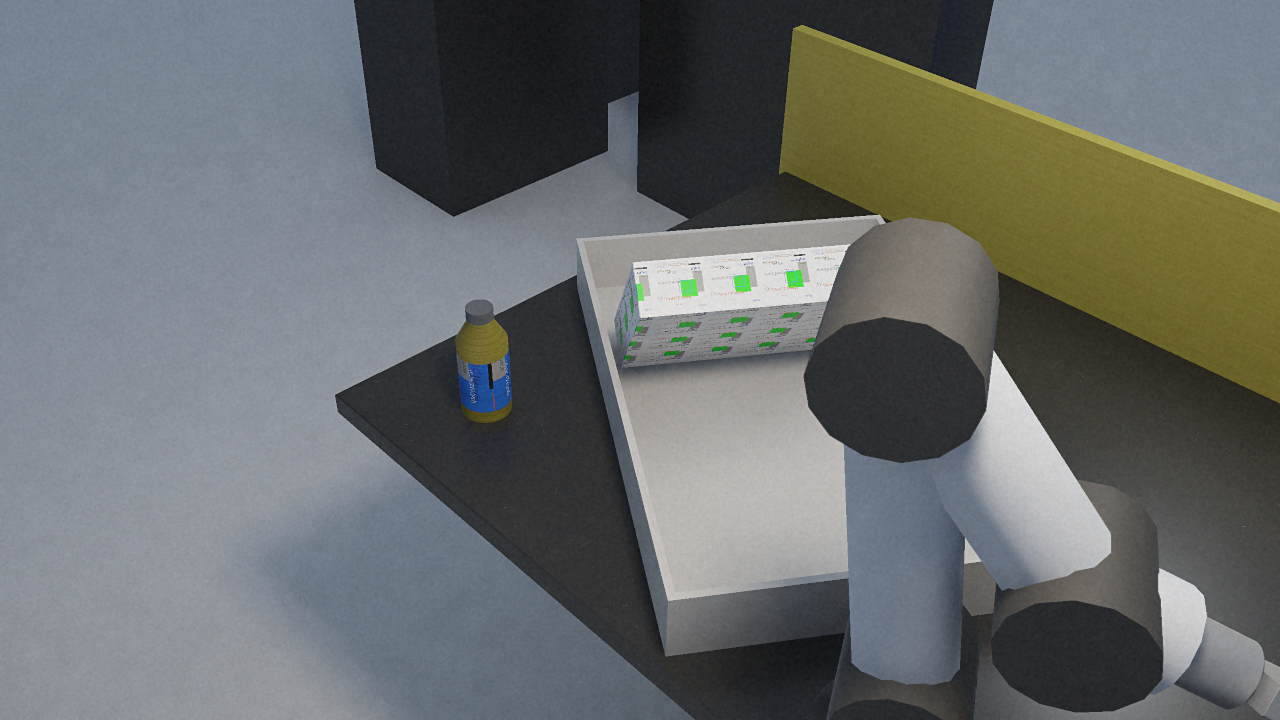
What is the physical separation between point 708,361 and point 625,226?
5.396 feet

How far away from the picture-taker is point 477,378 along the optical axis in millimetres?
1286

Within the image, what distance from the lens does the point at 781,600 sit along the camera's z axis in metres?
1.05

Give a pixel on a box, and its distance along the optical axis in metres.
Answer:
[724, 305], 1.226 metres

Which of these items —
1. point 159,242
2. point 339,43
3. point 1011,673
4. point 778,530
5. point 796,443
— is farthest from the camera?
point 339,43

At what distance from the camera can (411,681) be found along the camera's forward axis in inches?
74.72

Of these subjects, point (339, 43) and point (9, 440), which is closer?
point (9, 440)

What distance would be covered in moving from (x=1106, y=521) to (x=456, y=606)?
1.41 m

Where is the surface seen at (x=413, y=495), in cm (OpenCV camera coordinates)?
(-42.6, 25.5, 223.4)

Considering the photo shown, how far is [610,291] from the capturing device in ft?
5.02

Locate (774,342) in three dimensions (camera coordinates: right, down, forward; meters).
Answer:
(0.156, -0.020, 1.380)

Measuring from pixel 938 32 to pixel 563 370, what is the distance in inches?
50.23

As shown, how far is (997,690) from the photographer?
41.26 inches

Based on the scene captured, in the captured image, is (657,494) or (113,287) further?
(113,287)

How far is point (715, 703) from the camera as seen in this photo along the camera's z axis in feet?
3.39

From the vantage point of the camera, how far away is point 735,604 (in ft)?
3.43

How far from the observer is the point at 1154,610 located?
764 mm

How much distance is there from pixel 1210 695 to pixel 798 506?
1.577 ft
